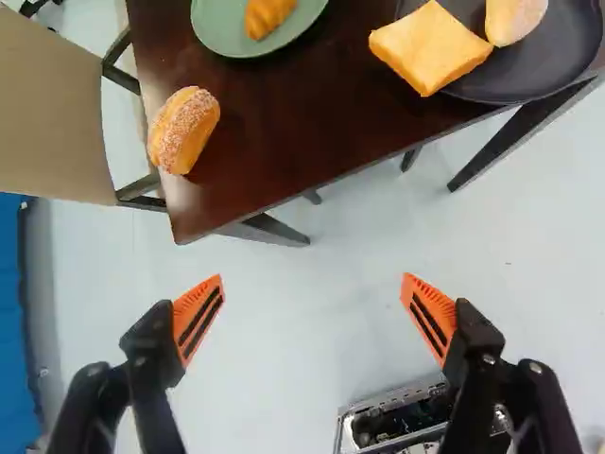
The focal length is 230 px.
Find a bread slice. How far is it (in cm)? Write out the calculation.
Pixel: (427, 46)
Edges: (399, 20), (462, 75)
Span in the image = √((462 − 399)² + (75 − 20)²) = 84 px
True span ≈ 10.7 cm
Depth = focal length × true span ÷ span in the image = 230 × 10.7 ÷ 84 = 29.3 cm
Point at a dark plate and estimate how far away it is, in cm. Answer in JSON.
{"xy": [524, 71], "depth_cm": 27.3}
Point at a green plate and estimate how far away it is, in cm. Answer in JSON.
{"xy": [217, 19], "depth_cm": 37.6}
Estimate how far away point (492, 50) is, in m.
0.272
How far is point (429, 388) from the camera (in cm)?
87.5
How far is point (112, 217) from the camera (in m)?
1.332
